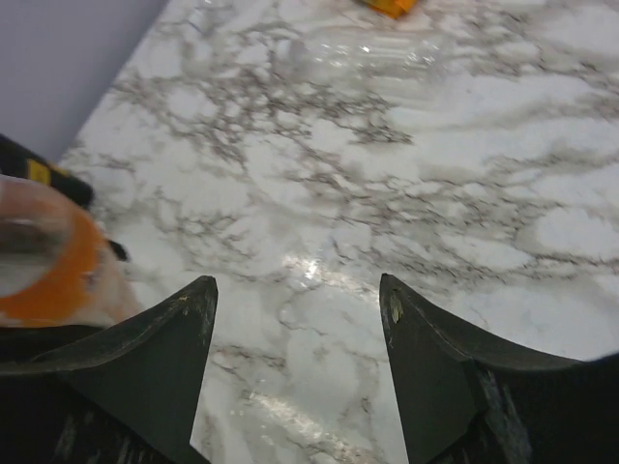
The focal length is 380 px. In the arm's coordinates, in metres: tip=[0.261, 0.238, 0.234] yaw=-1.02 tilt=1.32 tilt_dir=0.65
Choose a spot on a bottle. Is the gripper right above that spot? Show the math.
Bottle: pixel (61, 277)
Spot straight below the gripper: (393, 353)
Gap right in the image ≈ -0.081 m
Gap up in the image ≈ 0.000 m
Image right, in the arm's axes = (cos(yaw), sin(yaw)) = (cos(-1.02), sin(-1.02)) = (0.523, -0.852)
Image up, in the arm's axes = (-sin(yaw), cos(yaw)) = (0.852, 0.523)
Move = gap right * image right + gap up * image up = -0.081 * (0.523, -0.852) + 0.000 * (0.852, 0.523) = (-0.042, 0.069) m
Target = tip + move = (0.261, 0.238) + (-0.042, 0.069) = (0.219, 0.307) m
Length of the move = sqrt((-0.042)^2 + 0.069^2) = 0.081 m
Lined up (within 0.02 m)? 0.081 >= 0.02, so no
